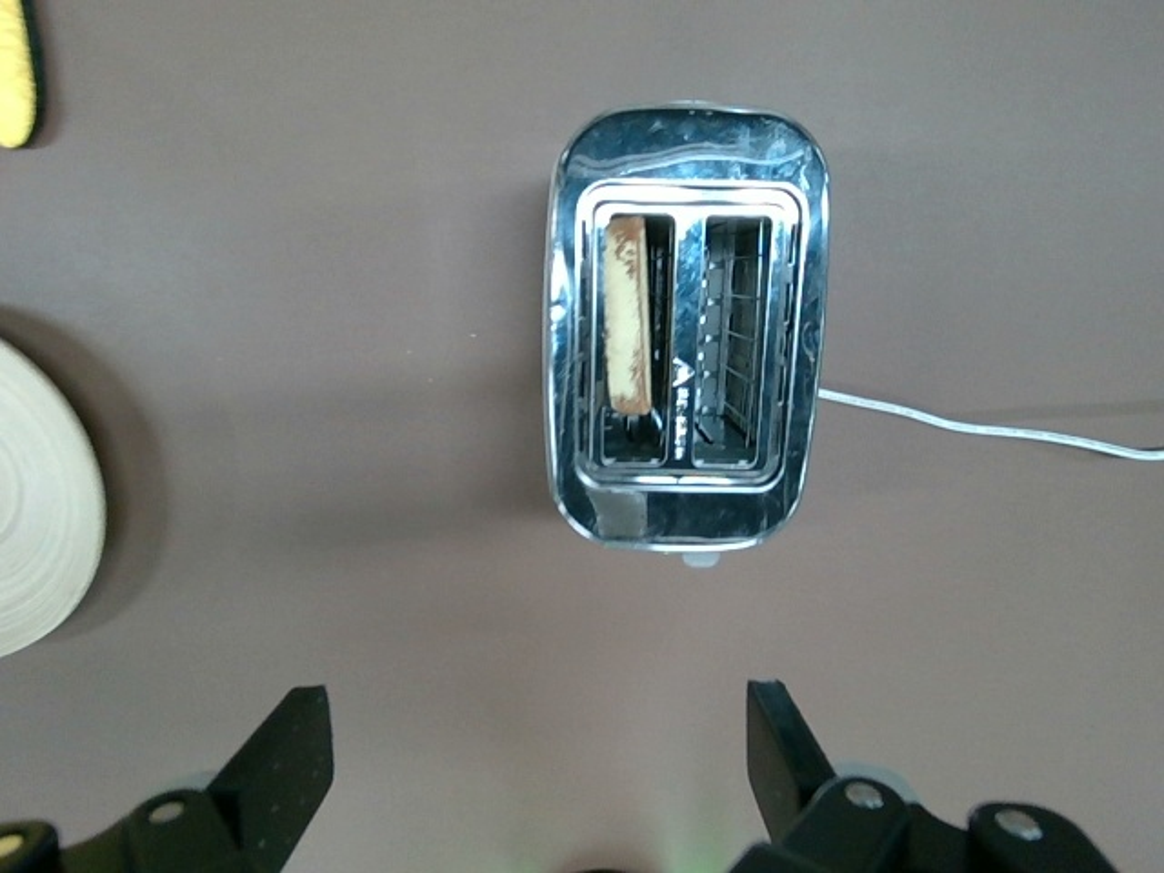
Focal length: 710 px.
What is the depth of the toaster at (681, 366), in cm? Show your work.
Physical span ~ 24.7 cm
Endpoints: (672, 550), (694, 103)
Span in pixels = sqrt((694 - 672)**2 + (550 - 103)**2) = 448 px
Distance = focal length * physical span / span in pixels = 710 * 24.7 / 448 = 39.1 cm
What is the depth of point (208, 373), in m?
0.58
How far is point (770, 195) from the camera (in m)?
0.37
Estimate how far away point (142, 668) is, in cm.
63.9
